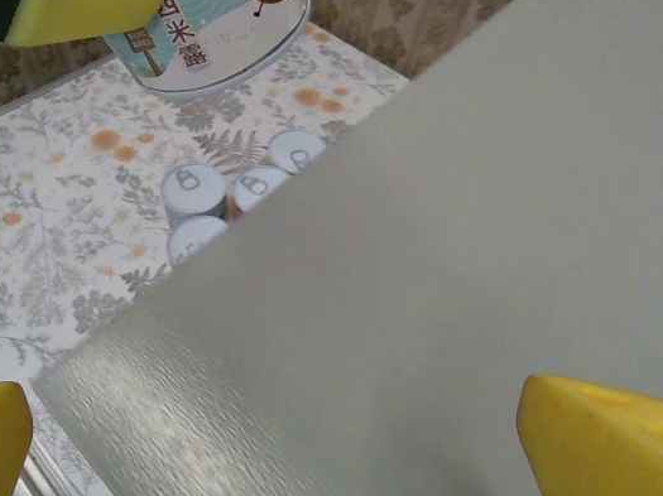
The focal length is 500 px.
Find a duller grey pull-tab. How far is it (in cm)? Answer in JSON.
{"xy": [253, 187], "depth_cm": 56.9}
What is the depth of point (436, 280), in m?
0.175
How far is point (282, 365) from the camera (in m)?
0.155
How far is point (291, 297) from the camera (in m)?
0.169
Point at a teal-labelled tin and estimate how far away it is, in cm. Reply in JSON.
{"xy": [235, 8], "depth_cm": 14.6}
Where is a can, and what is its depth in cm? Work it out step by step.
Position in the image: (193, 189)
Endpoints: (161, 199), (226, 186)
Apparent span = √((226 - 161)² + (199 - 186)²) = 66 px
True span ≈ 7.4 cm
Distance = focal length × true span / apparent span = 500 × 7.4 / 66 = 56.1 cm
